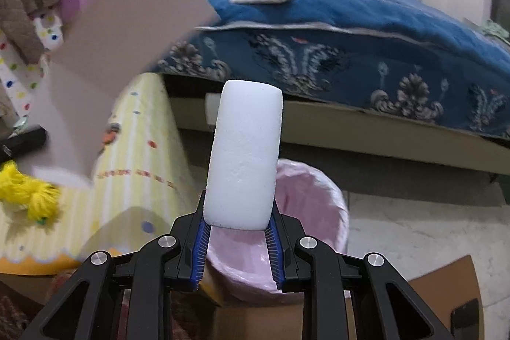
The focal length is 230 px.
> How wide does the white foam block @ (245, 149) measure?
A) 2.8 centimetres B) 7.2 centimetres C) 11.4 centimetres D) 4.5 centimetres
A)
